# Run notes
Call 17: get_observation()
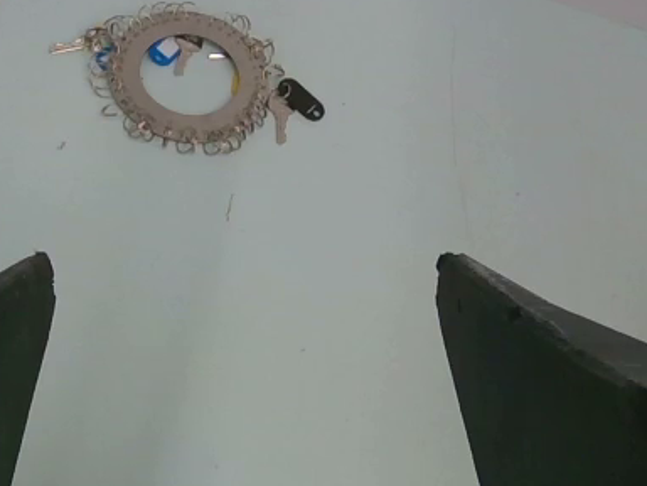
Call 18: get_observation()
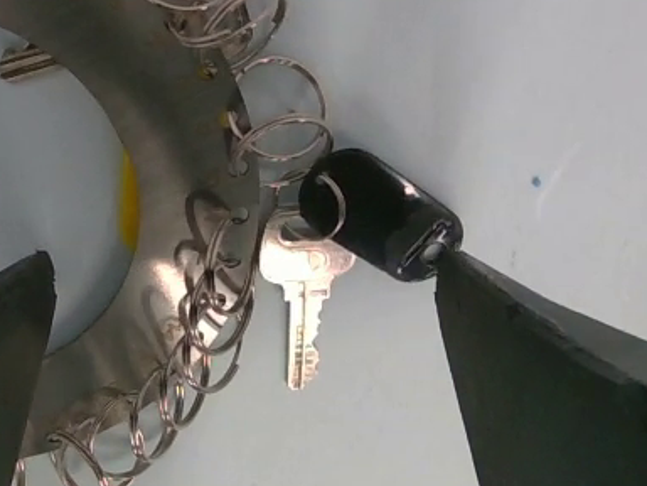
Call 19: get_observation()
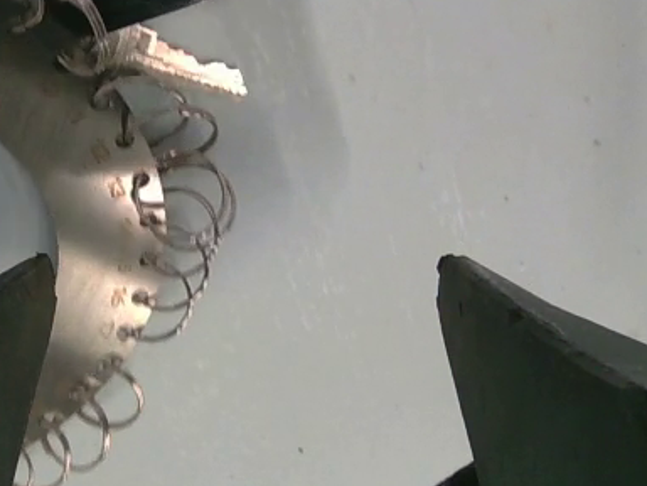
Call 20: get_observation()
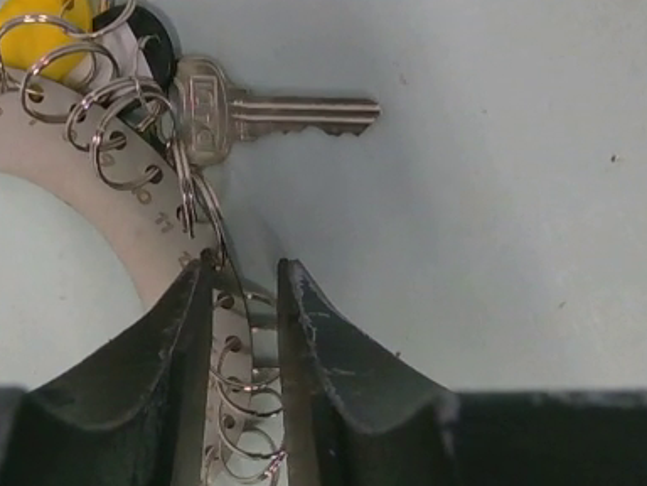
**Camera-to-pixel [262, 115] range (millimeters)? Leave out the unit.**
142

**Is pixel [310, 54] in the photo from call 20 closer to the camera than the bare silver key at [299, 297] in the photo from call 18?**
yes

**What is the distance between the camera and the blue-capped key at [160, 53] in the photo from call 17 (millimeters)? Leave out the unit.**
554

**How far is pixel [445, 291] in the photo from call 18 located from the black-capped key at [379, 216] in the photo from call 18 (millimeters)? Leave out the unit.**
22

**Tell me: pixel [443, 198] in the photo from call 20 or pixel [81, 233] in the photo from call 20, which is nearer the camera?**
pixel [443, 198] in the photo from call 20

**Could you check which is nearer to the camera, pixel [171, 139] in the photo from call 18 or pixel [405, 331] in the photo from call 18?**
pixel [171, 139] in the photo from call 18

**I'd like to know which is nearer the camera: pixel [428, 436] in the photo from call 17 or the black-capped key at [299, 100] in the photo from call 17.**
pixel [428, 436] in the photo from call 17

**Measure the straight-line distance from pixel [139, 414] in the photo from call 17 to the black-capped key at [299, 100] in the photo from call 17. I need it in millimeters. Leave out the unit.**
298

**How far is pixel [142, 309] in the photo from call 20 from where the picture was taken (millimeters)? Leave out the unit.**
168

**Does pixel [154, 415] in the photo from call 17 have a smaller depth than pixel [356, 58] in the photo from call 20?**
no

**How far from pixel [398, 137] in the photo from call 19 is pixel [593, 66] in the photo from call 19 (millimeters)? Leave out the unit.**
76

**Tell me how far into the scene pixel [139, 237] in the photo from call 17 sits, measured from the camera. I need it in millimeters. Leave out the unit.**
474

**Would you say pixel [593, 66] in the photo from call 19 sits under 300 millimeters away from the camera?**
yes

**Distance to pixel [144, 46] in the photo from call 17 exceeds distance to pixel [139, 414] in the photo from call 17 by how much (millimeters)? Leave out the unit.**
132

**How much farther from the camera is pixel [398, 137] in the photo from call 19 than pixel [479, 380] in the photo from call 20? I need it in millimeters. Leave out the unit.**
45

